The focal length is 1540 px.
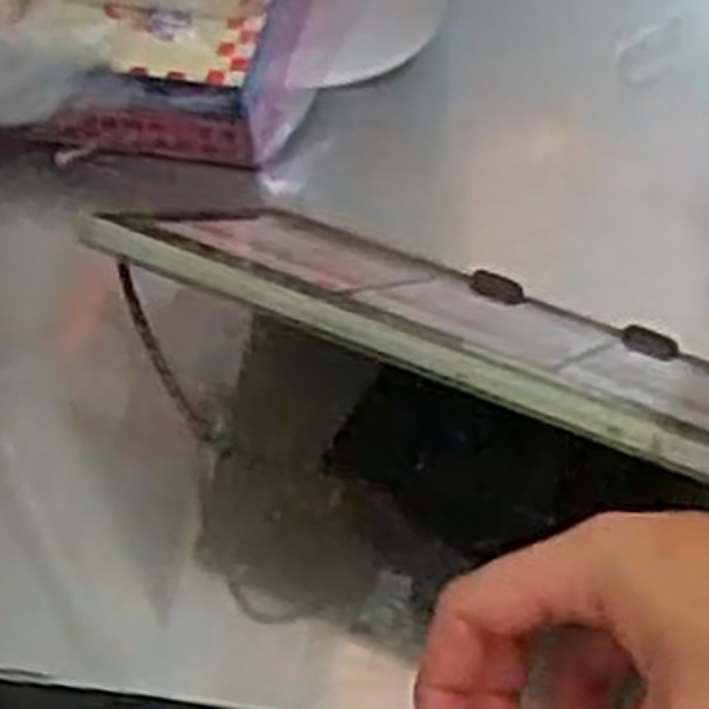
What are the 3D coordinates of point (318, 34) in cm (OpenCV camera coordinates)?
(-1.8, -15.7, 75.0)

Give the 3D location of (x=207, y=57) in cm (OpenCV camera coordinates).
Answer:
(-6.4, -12.9, 66.8)

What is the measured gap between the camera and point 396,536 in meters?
0.594

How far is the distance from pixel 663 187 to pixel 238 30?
20.1 centimetres

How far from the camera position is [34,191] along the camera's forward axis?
0.747 meters

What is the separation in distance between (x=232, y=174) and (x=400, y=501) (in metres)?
0.208

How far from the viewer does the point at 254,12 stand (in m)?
0.678

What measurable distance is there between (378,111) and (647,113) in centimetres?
12.4

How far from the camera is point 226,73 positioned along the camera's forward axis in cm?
66.8

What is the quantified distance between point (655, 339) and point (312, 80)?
21.6cm

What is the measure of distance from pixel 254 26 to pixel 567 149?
0.151 m

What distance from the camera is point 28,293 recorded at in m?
0.771

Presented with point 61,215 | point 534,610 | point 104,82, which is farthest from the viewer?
point 61,215

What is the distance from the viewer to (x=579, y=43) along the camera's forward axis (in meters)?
0.722

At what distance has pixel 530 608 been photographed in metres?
0.446

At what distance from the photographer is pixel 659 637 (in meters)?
0.421

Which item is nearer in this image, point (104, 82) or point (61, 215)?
point (104, 82)

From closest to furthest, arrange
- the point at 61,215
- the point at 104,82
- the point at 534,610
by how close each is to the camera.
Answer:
the point at 534,610, the point at 104,82, the point at 61,215

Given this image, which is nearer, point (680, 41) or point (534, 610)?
point (534, 610)

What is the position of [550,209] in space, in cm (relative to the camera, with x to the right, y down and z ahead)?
(8.6, -6.4, 67.5)

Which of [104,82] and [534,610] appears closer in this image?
[534,610]

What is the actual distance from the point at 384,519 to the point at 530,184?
0.587 ft

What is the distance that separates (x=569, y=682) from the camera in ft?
1.597
